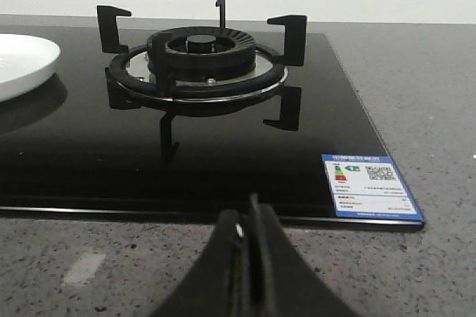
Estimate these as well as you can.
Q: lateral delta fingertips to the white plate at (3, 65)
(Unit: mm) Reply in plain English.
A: The side-to-side move that centers the gripper on the white plate is 245 mm left.
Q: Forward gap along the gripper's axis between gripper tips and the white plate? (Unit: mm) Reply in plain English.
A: The approach depth from the fingertips to the white plate is about 335 mm.
